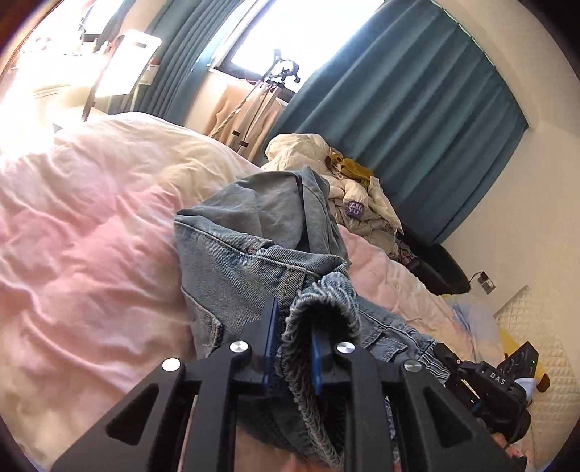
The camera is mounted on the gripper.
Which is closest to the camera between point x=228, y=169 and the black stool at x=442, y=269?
Point x=228, y=169 is closer to the camera.
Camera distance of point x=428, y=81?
The camera is 100.2 cm from point x=428, y=81.
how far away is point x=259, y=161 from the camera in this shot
It's 143.8 cm away.
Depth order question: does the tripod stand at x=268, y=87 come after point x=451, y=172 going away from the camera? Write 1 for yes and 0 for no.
0
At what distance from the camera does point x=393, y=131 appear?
Estimated at 127.5 cm.
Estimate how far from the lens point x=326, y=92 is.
It's roughly 115.7 cm from the lens.
